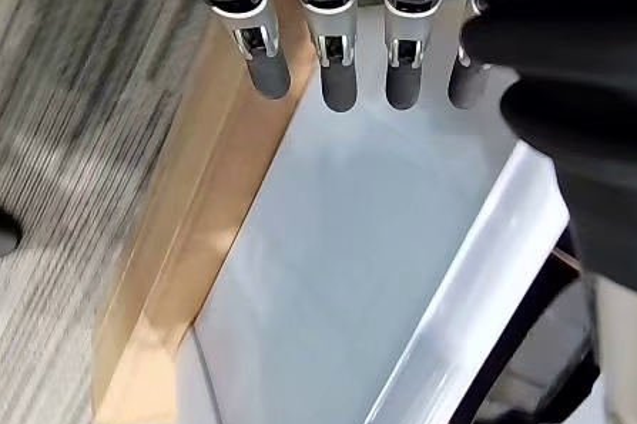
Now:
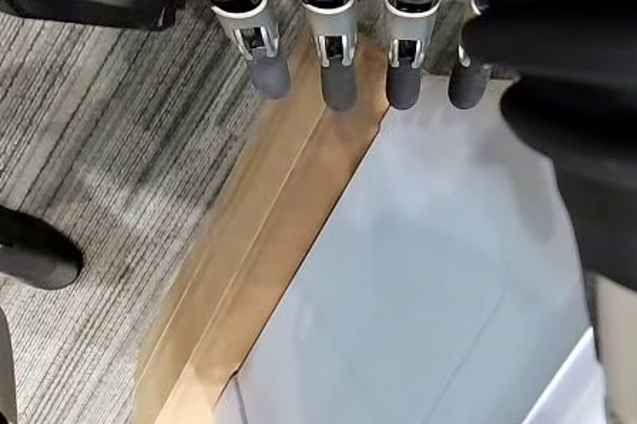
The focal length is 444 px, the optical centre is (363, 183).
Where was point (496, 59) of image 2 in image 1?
on the gripper
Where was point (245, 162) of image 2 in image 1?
[182, 116]
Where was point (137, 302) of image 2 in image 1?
[87, 268]
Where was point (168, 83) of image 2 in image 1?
[88, 37]
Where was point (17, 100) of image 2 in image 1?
out of view
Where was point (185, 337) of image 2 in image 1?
[137, 291]
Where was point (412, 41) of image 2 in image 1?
on the gripper
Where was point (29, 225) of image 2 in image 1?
out of view
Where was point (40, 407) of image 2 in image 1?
out of view
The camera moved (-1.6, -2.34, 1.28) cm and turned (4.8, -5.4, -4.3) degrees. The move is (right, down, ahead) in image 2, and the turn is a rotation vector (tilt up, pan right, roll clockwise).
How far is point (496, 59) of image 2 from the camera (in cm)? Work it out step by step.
In image 1: it moves with the camera, so can't triangulate
Depth ≈ 6.6 cm
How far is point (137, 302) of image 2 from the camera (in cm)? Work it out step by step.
In image 1: (87, 268)
Lens distortion: small
With the camera's turn undone = (87, 268) rotated by (-4.8, 5.4, 4.3) degrees = (131, 283)
Parallax in y = 283 - 302 = -19 px
Pixels from centre = 283 - 183 = 100 px
Depth = (focal length × move down - pixels from centre × move ahead) / parallax = (444 × (-2.34) - 100 × 1.28) / (-19) = (-1038.96 - 128) / (-19) = -1166.96 / (-19) = 61.4 cm
